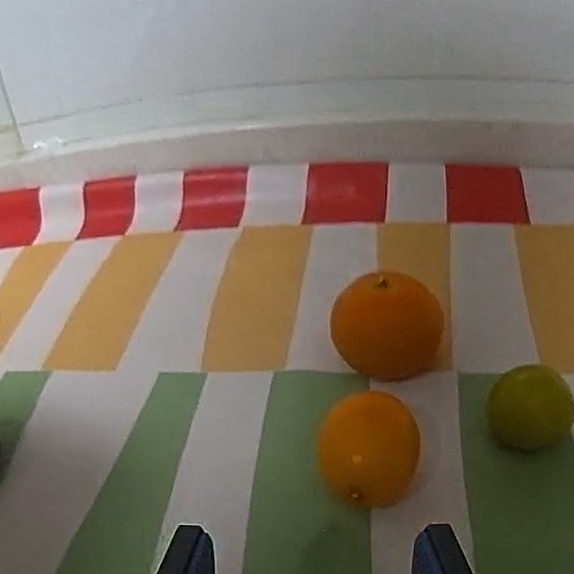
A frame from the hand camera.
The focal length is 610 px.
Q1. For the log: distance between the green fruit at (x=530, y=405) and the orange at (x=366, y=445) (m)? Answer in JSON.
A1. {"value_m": 0.056}

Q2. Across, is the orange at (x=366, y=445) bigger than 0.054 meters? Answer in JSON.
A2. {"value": false}

